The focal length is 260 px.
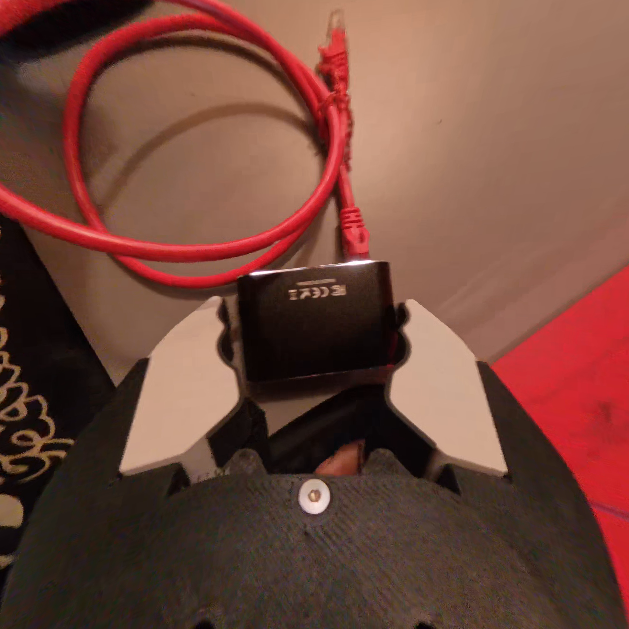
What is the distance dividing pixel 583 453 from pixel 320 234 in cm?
18.9

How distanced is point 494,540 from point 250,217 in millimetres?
150

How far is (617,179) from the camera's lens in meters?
0.153

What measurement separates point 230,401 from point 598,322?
0.655 ft

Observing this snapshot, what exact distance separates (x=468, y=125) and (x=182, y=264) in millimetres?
178

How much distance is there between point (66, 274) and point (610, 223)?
304 millimetres

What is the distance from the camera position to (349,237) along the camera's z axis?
5.16 inches

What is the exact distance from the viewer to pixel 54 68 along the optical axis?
140 millimetres

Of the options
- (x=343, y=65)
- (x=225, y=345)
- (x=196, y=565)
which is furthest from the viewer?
(x=343, y=65)

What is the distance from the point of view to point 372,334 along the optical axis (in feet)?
0.406

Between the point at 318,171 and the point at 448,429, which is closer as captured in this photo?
the point at 448,429

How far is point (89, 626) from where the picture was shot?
3.6 centimetres

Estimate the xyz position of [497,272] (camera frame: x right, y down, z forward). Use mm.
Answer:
(104, -24, 150)

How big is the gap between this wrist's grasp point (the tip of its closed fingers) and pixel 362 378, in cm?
5.1

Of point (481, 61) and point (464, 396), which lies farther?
point (481, 61)

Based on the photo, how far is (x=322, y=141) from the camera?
0.146 metres

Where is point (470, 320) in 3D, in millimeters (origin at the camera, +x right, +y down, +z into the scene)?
(88, 4, 149)

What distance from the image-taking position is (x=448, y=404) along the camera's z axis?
0.239 feet

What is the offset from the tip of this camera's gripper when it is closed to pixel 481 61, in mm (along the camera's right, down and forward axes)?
(95, -136, 6)

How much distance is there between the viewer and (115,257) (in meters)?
0.141

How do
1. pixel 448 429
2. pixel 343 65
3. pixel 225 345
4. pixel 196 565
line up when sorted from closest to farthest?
pixel 196 565
pixel 448 429
pixel 225 345
pixel 343 65

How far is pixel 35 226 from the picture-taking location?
2.83 inches

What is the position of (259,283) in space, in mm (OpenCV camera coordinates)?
(-25, -14, 122)

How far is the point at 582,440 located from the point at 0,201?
10.29 inches

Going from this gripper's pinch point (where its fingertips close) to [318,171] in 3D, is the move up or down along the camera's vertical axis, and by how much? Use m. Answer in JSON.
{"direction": "up", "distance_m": 0.071}

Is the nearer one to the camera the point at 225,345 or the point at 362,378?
the point at 225,345

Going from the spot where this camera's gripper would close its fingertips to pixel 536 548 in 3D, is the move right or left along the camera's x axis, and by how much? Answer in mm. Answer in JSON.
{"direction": "right", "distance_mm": 40}
